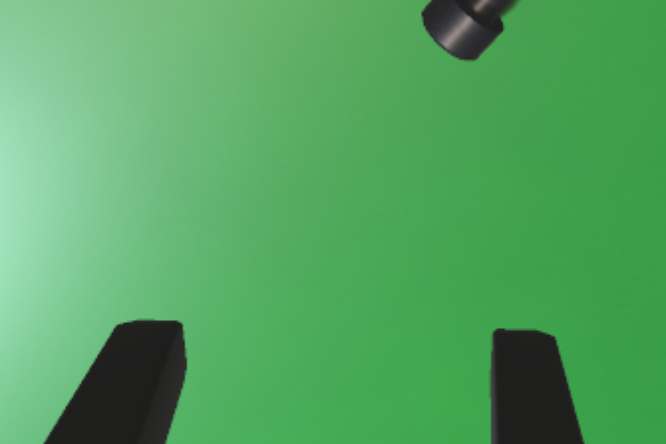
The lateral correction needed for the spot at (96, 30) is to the left.
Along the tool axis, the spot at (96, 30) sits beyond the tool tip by 3.8 inches.
